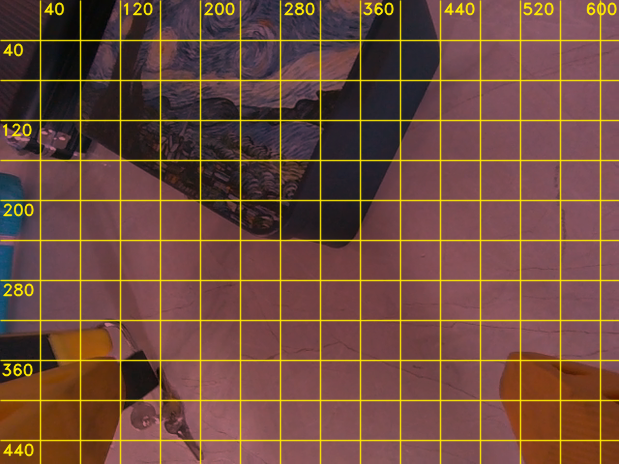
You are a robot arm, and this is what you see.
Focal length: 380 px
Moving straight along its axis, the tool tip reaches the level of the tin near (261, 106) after 9.7 centimeters.
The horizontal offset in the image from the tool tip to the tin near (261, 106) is 2.0 centimeters to the left.
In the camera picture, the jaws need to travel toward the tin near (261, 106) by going up.
